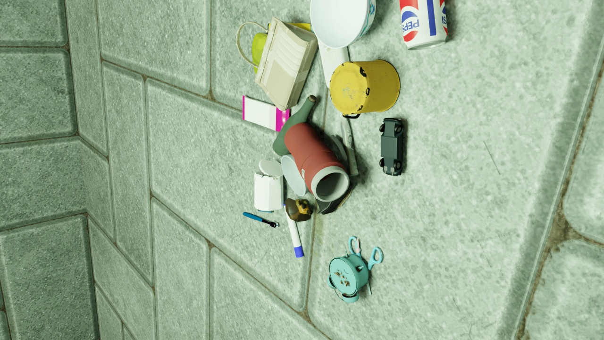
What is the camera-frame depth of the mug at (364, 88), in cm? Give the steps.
Edges: (329, 88), (400, 88)
Real size across the view ≈ 13.6 cm
Size in pixels = 400 - 329 = 71 px
Focal length ≈ 430 px
Distance from the camera = focal length × real size / size in pixels = 430 × 13.6 / 71 = 82.4 cm
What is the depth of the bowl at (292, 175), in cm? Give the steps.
Edges: (283, 155), (302, 196)
Real size across the view ≈ 10.7 cm
Size in pixels = √((302 - 283)² + (196 - 155)²) = 45 px
Distance from the camera = focal length × real size / size in pixels = 430 × 10.7 / 45 = 102.2 cm
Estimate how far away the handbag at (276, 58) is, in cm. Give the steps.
Edges: (277, 18), (277, 108)
Real size across the view ≈ 20.5 cm
Size in pixels = 108 - 18 = 90 px
Distance from the camera = focal length × real size / size in pixels = 430 × 20.5 / 90 = 97.9 cm
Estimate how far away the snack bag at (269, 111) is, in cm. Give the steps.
Edges: (242, 102), (289, 116)
Real size across the view ≈ 12.9 cm
Size in pixels = √((289 - 242)² + (116 - 102)²) = 49 px
Distance from the camera = focal length × real size / size in pixels = 430 × 12.9 / 49 = 113.2 cm
